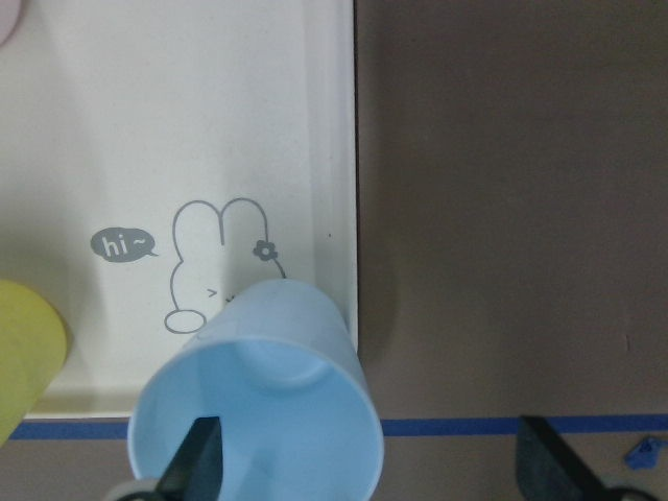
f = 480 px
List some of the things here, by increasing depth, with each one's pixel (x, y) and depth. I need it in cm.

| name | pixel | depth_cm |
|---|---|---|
| white tray | [161, 161] | 19.7 |
| yellow cup | [32, 334] | 19.8 |
| light blue cup | [281, 371] | 21.8 |
| blue tape | [586, 424] | 23.9 |
| blue tape | [645, 455] | 24.4 |

